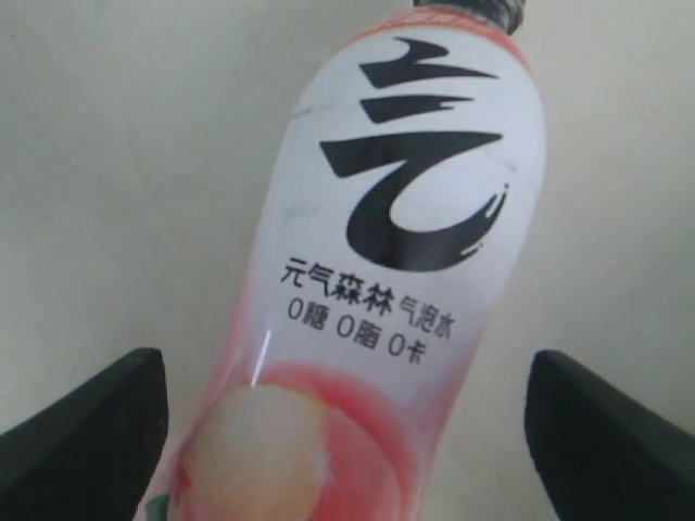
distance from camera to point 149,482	11 centimetres
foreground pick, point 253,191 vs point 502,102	point 502,102
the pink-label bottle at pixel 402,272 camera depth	11 centimetres
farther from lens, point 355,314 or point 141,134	point 141,134
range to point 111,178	19 centimetres
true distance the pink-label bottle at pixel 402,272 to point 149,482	7 centimetres
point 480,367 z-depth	16 centimetres
